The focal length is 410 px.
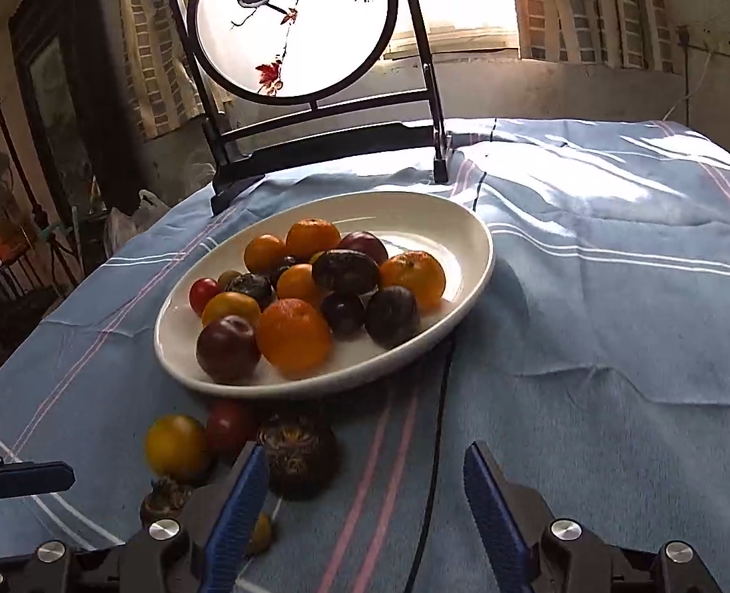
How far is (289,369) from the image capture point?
0.23 metres

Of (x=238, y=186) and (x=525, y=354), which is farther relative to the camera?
(x=238, y=186)

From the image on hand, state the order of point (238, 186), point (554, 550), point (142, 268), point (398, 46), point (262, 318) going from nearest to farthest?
point (554, 550) < point (262, 318) < point (142, 268) < point (238, 186) < point (398, 46)

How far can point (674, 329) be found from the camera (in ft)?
0.68

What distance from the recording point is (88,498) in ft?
0.64

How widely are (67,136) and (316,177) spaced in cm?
155.2

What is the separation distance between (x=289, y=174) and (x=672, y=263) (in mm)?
556

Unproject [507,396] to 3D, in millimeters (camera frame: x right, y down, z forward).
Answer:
(72, 49, 194)

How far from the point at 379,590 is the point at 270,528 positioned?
0.06 meters

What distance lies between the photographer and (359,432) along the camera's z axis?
0.20 metres

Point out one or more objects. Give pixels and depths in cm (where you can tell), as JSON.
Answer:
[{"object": "white oval plate", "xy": [461, 275]}, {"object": "yellow tomato", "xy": [177, 445], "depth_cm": 18.4}, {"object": "black-framed round decorative screen", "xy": [298, 4], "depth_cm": 46.3}, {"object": "thin black cable", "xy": [436, 458]}, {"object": "red tomato", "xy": [229, 425], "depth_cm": 19.4}]

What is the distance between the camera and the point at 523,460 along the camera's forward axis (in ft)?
0.53

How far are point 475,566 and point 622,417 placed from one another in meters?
0.10

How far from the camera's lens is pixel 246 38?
495 millimetres

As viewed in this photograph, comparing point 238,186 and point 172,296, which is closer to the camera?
point 172,296

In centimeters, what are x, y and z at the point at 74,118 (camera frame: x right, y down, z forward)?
(-121.5, -80.0, 129.6)

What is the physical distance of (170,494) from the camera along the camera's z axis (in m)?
0.16

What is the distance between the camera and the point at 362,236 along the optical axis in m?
0.29
